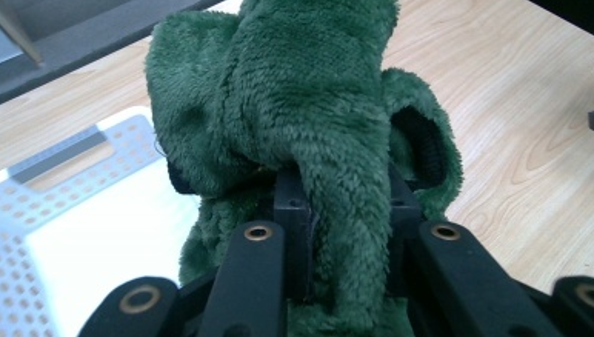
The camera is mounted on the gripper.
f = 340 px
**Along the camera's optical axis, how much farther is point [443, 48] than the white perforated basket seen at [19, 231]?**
0.134 meters.

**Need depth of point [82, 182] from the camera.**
0.329 meters.

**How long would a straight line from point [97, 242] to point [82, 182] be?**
0.061 meters.

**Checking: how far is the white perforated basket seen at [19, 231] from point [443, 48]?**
0.537 meters.

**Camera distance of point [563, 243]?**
0.324 meters.

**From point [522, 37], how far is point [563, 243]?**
0.300 meters.

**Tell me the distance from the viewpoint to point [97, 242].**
0.327 meters.

